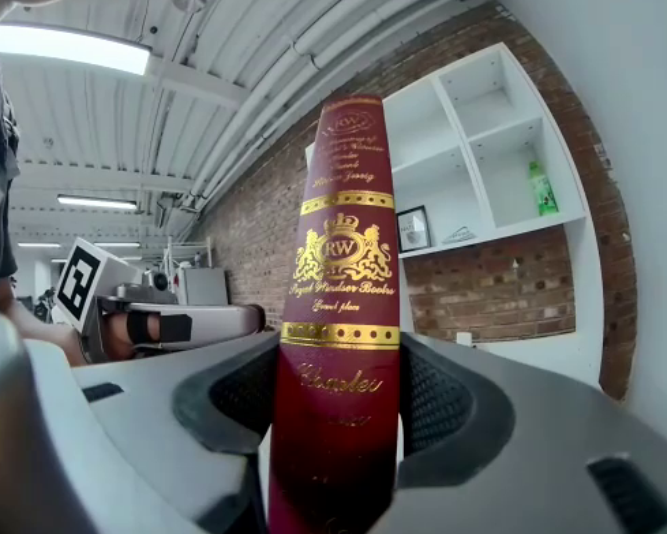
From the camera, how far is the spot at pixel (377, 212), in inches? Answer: Roughly 3.6 in.
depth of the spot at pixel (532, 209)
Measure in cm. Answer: It's roughly 55.5 cm from the lens.
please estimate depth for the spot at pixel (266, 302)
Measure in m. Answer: I'd say 1.986 m.
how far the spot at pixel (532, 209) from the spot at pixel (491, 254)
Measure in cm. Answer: Roughly 25.2 cm in a straight line.
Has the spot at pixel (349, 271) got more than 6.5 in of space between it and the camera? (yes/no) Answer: no
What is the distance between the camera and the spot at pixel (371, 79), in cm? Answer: It's about 98.6 cm away.
